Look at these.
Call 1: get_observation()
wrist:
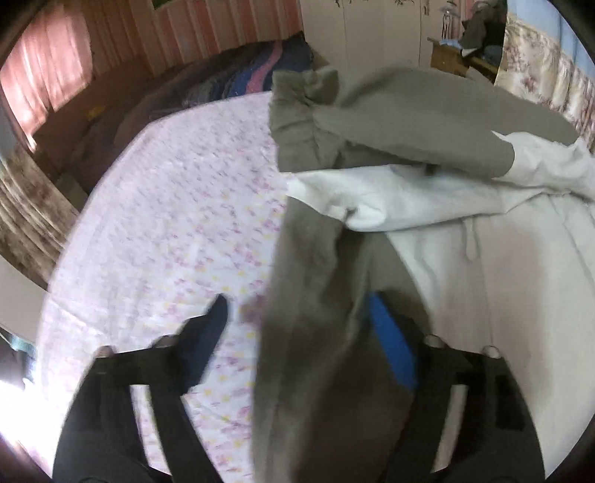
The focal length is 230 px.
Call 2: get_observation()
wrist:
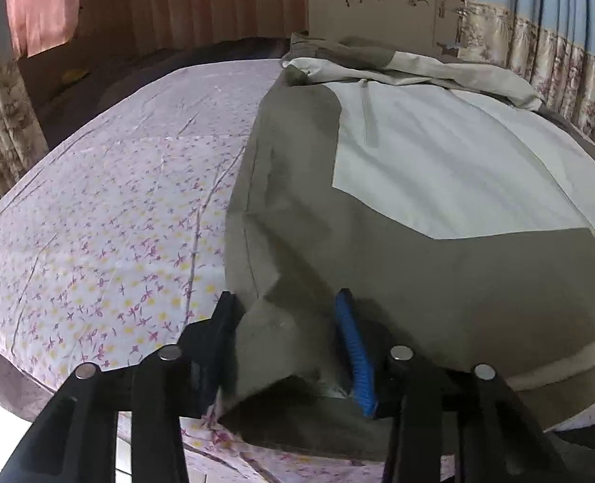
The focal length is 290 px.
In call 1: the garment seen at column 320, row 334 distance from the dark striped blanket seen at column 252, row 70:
55.9 in
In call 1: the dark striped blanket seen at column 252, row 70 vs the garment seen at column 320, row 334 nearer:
The garment
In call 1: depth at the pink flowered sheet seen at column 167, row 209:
7.3 in
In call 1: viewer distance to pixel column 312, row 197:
4.9 in
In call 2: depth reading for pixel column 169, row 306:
4.9 in
